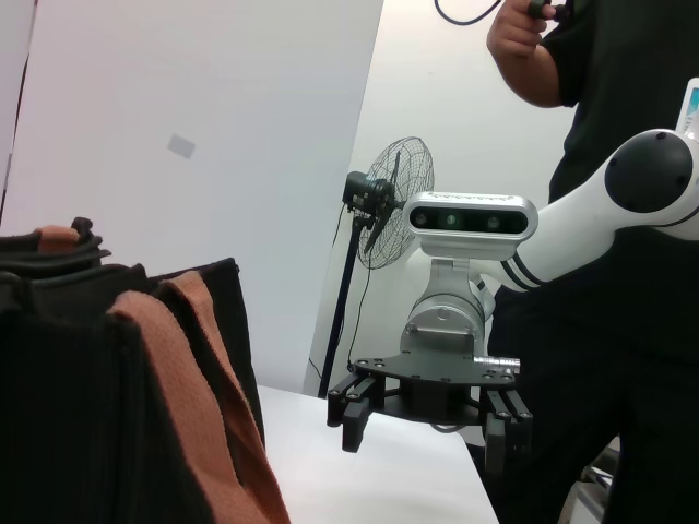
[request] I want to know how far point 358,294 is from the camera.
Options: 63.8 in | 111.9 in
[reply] 111.9 in
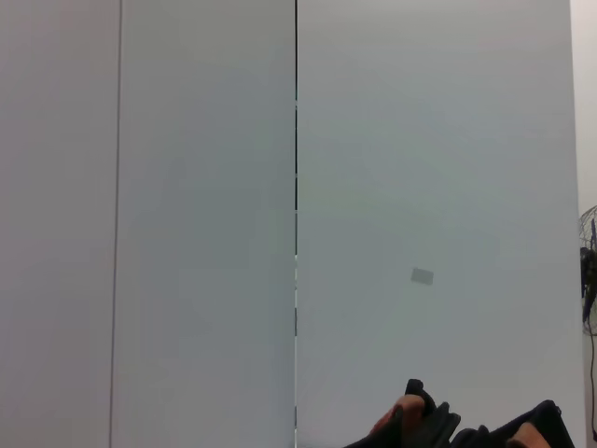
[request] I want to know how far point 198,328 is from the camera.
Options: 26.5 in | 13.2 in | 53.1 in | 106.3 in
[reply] 26.5 in
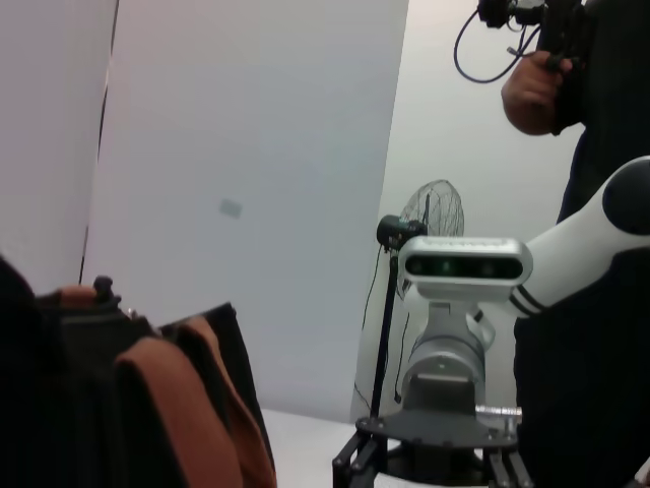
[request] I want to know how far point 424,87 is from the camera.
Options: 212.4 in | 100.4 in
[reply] 100.4 in
